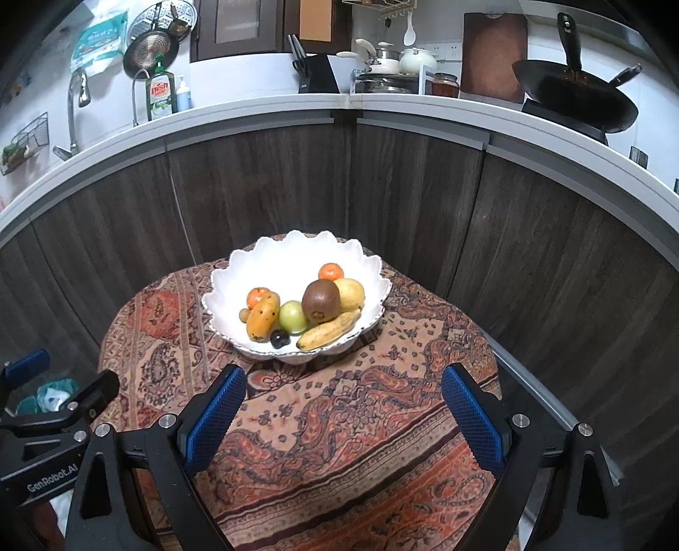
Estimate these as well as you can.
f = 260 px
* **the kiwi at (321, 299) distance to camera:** 34cm
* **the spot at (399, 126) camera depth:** 44cm
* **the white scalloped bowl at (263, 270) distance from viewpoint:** 47cm
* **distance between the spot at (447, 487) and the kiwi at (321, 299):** 28cm
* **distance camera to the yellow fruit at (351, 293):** 39cm
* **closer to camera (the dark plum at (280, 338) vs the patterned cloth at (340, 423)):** the patterned cloth
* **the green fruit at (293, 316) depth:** 36cm
